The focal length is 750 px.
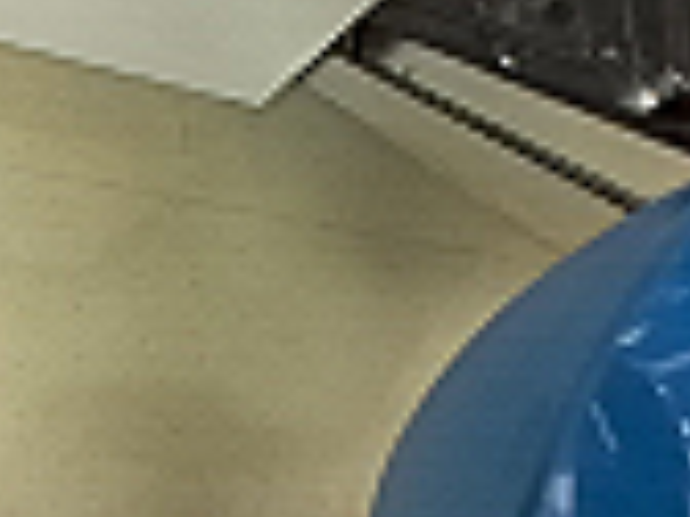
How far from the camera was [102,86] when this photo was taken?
87.4cm

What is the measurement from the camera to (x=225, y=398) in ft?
2.858

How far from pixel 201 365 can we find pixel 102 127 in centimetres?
30.7

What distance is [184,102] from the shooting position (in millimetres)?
930

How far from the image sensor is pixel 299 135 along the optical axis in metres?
1.018

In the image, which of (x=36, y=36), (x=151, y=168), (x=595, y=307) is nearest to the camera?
(x=595, y=307)

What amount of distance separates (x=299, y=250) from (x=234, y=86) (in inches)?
9.52

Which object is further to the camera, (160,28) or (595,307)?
(160,28)

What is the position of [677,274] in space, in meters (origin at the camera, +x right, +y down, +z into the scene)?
(0.066, 0.004, 0.164)

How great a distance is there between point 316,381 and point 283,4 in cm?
46.0

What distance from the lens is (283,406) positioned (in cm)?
91.2

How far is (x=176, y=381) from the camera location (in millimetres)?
842

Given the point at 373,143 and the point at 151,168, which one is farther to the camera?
the point at 373,143

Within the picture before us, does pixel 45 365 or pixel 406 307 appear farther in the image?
pixel 406 307

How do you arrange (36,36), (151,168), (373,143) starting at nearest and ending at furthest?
(36,36) → (151,168) → (373,143)

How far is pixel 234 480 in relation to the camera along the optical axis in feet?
2.801

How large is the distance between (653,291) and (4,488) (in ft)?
2.500

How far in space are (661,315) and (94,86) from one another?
2.687 ft

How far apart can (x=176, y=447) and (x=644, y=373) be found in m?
0.722

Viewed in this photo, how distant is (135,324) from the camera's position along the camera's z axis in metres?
0.830

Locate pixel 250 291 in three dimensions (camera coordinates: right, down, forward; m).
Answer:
(-0.118, 0.041, 0.923)

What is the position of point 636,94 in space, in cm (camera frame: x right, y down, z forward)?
(38.8, -22.1, 110.8)

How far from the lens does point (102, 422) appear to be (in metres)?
0.784
